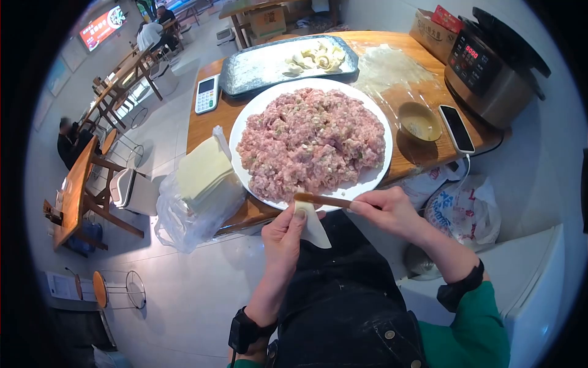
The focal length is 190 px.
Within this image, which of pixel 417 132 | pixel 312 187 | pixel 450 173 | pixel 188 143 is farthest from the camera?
pixel 450 173

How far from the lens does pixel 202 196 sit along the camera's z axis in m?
0.279

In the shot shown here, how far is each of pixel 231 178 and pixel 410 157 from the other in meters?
0.380

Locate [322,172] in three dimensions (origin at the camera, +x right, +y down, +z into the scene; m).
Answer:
(0.021, -0.032, 0.319)

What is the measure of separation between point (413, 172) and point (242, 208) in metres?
0.381

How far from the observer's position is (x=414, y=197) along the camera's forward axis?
0.843 metres

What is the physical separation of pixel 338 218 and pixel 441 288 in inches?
12.12

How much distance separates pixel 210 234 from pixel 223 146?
17.8 cm

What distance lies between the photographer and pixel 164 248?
3.448ft

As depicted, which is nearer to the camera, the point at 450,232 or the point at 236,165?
the point at 236,165

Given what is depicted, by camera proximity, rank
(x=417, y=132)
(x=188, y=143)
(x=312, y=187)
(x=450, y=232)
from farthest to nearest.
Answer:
(x=450, y=232), (x=188, y=143), (x=417, y=132), (x=312, y=187)

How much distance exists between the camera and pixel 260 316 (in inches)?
9.66

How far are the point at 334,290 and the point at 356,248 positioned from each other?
0.122 meters

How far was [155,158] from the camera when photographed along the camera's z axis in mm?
1443

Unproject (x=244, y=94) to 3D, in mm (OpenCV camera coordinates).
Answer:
(-181, -267, 451)

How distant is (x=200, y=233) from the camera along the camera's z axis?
324 mm

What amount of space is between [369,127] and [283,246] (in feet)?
0.823

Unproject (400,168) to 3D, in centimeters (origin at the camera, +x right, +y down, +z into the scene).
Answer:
(20.0, -5.2, 38.0)

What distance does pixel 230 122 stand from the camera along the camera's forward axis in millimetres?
440

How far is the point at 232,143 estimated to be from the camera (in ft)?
1.266

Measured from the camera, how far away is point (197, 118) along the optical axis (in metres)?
0.458

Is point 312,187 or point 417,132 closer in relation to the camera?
point 312,187
